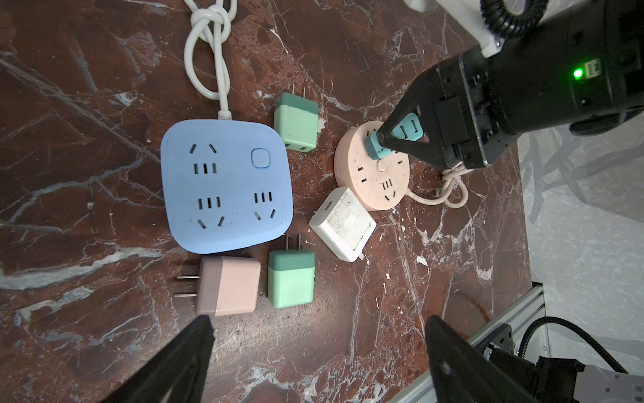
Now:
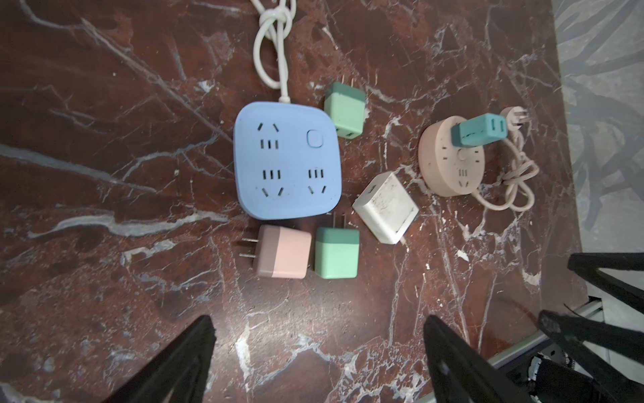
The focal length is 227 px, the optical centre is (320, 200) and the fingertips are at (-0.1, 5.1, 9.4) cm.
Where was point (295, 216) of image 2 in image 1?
[240, 246]
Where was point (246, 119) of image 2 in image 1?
[174, 141]
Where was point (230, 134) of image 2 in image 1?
[158, 155]
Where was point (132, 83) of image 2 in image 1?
[19, 97]
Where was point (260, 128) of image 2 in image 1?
[193, 151]
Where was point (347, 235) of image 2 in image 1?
[300, 259]
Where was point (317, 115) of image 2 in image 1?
[263, 131]
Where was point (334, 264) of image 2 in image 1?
[287, 291]
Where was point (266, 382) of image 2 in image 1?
out of view
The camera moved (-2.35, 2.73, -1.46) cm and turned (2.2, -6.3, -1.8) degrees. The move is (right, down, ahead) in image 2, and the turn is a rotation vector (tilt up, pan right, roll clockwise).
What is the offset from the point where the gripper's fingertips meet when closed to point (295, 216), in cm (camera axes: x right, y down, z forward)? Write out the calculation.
In image 1: (240, 246)
Lens distortion: small
With the camera's turn undone = (240, 246) rotated by (-2.2, 6.3, 1.8) degrees = (265, 251)
Shift in y = 251 - 216 = 35 px
Pixels from centre = 251 - 200 = 51 px
Depth = (focal length * move down - pixels from centre * move ahead) / shift = (227 * 2.73 - 51 * (-1.46)) / 35 = (619.71 - (-74.46)) / 35 = 694.17 / 35 = 19.8 cm
Right of the camera = (x - centre x) * depth / focal length = (295 - 320) * 19.8 / 227 = -2.2 cm
Down from the camera = (y - centre y) * depth / focal length = (216 - 200) * 19.8 / 227 = 1.4 cm
Offset = (right, down, depth) - fingertips = (-2.2, 1.4, 19.8) - (-0.1, 5.1, 9.4) = (-2.1, -3.7, 10.4) cm
Between the fingers? no
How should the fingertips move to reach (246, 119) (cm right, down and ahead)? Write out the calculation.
In image 1: (174, 141)
Lens distortion: small
With the camera's turn undone = (174, 141) rotated by (-2.2, 6.3, 1.8) degrees = (210, 150)
Shift in x = 210 - 246 = -36 px
Pixels from centre = 210 - 320 = -110 px
Depth = (focal length * move right - pixels from centre * move ahead) / shift = (227 * (-2.35) - (-110) * (-1.46)) / (-36) = (-533.45 - 160.6) / (-36) = -694.05 / (-36) = 19.3 cm
Right of the camera ~ -6.4 cm
Down from the camera ~ -6.5 cm
Offset = (right, down, depth) - fingertips = (-6.4, -6.5, 19.3) - (-0.1, 5.1, 9.4) = (-6.3, -11.6, 9.9) cm
Between the fingers? no
